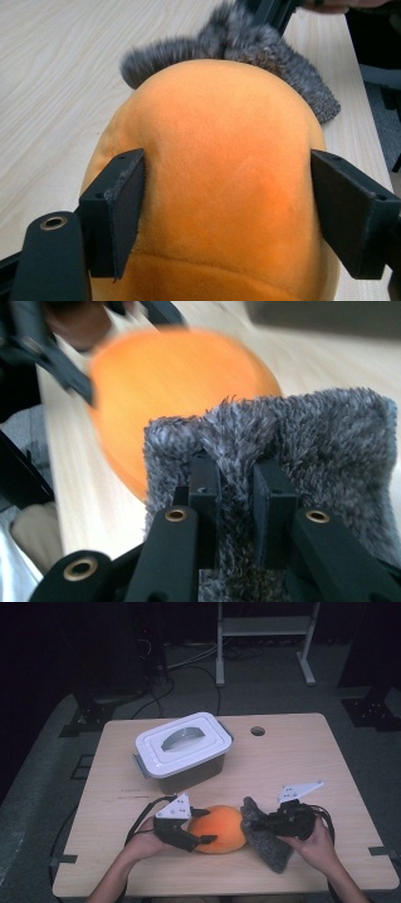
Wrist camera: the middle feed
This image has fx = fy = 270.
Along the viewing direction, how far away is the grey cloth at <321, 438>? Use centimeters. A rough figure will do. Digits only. 9
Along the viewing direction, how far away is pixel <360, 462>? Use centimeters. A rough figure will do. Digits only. 10
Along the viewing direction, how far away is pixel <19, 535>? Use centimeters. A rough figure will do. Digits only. 32
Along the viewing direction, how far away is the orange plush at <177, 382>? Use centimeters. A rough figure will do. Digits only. 14
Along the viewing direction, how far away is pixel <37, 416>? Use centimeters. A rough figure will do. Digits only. 158
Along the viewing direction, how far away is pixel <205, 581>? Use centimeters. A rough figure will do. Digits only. 9
